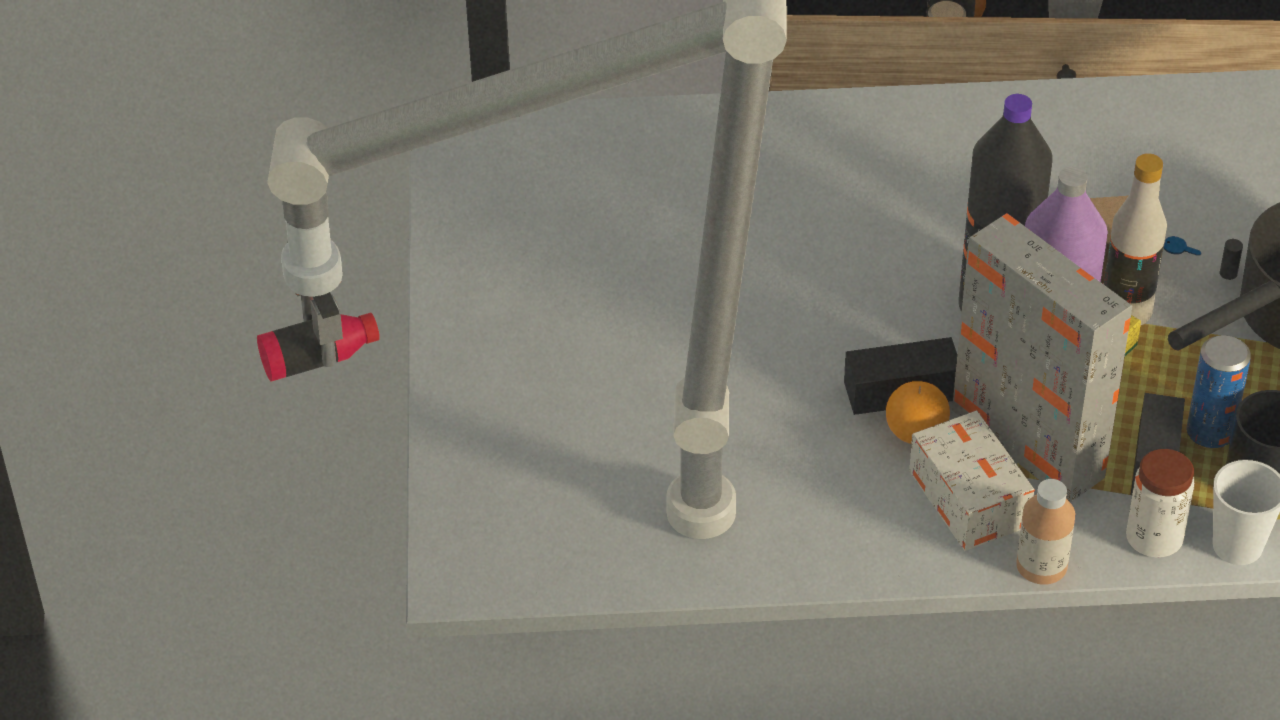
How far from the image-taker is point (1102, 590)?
10.106 feet

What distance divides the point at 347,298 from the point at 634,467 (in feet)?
4.072

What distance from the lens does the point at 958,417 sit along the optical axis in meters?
3.162

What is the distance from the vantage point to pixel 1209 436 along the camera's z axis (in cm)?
319.0

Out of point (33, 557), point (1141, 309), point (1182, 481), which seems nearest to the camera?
point (1182, 481)

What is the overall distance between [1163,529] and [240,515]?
1.494 m

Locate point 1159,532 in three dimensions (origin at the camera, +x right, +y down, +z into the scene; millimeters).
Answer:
(549, 182, 3070)

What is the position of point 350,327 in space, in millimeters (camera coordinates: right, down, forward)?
(-295, -33, 2961)

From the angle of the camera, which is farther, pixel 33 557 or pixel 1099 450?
pixel 33 557

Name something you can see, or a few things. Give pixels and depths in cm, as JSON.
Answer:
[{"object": "bottle", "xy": [306, 347], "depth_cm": 294.3}]

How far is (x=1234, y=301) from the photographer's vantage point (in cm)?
321.5

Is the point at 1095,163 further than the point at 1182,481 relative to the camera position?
Yes

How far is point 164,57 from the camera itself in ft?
15.504

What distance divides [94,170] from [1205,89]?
5.956ft

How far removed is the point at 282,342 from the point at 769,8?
0.653 metres

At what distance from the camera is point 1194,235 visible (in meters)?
3.438

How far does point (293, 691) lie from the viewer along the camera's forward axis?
3.855 metres

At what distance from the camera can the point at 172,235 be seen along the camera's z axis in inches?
174.99
